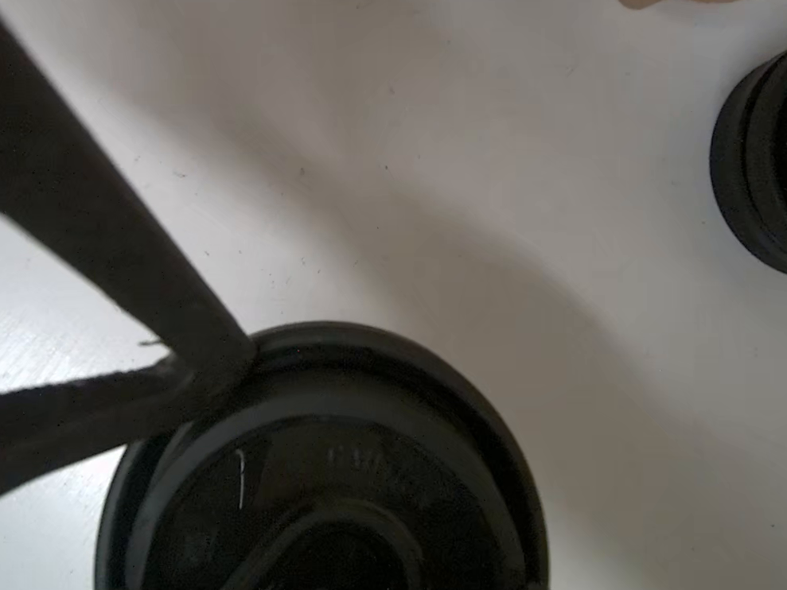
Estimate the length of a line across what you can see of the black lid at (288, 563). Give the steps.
Physical size ≈ 8.3 cm
Edges: (96, 563), (545, 563)
Apparent size = 545 - 96 = 449 px
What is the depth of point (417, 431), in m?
0.090
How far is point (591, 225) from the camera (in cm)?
21.9
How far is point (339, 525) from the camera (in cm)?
8.8
